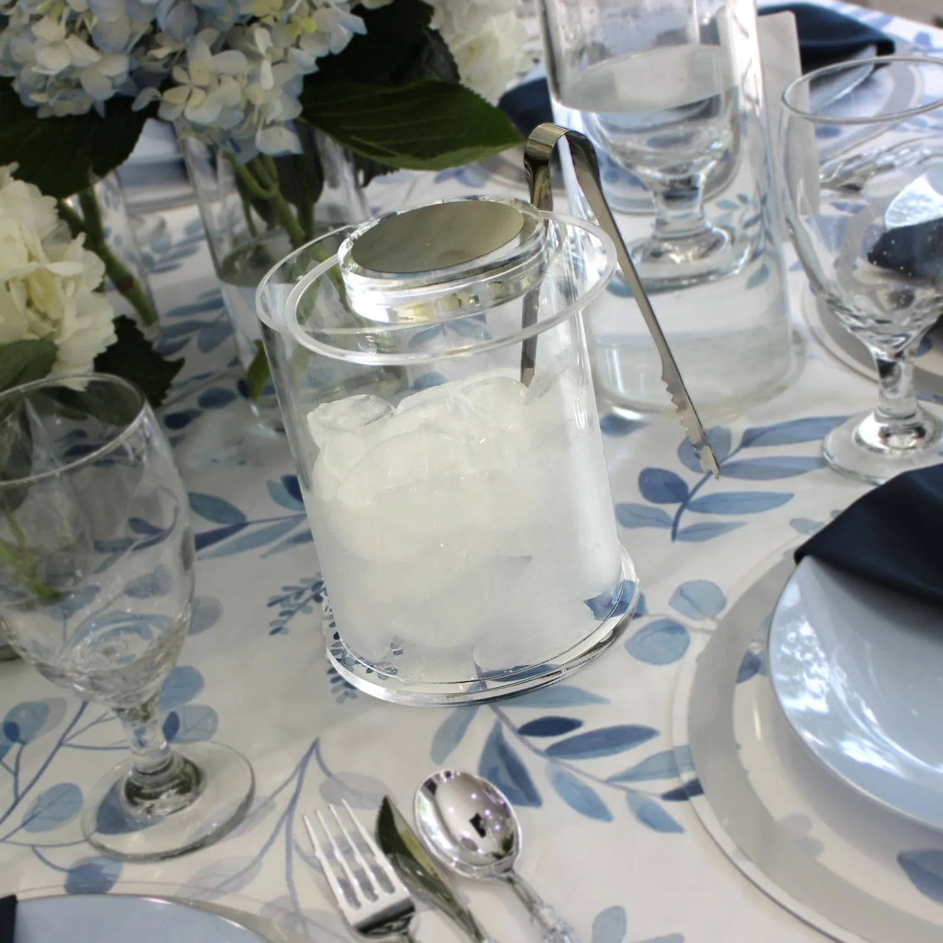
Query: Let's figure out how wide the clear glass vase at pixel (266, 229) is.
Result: 8.4 cm.
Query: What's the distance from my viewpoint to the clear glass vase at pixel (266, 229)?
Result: 88.4 cm.
